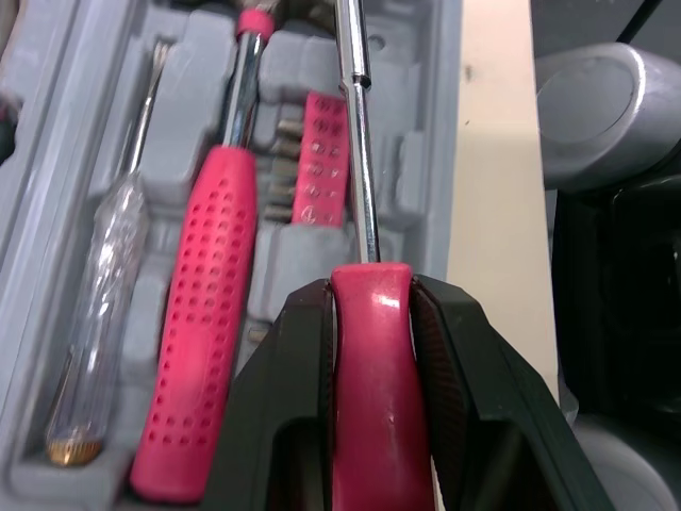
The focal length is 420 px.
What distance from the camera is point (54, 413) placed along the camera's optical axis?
115mm

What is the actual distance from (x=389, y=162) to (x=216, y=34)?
7.6 cm

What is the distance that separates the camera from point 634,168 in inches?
10.04

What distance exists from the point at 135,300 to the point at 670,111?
29.5 cm

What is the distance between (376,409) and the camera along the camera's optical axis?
7.7 cm

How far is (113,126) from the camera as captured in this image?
0.13 meters

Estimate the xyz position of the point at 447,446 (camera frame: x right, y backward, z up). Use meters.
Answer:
(0.018, -0.067, -0.031)

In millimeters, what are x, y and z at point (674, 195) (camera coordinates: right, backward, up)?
(176, -216, 32)

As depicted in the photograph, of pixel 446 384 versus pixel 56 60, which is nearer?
pixel 446 384

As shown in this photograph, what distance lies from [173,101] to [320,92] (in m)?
0.05

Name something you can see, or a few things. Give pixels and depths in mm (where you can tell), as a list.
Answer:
- pink-handled screwdriver (367, 374): 80 mm
- clear tester screwdriver (102, 309)
- bit rack (322, 161): 139 mm

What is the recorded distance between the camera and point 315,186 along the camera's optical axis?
136 millimetres

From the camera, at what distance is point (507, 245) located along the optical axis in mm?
163

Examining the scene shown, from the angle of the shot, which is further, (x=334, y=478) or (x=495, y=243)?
(x=495, y=243)

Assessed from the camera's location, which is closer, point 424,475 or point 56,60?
point 424,475

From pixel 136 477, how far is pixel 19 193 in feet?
0.29

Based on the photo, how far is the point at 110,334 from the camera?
0.407ft

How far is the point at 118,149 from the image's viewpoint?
0.432 feet
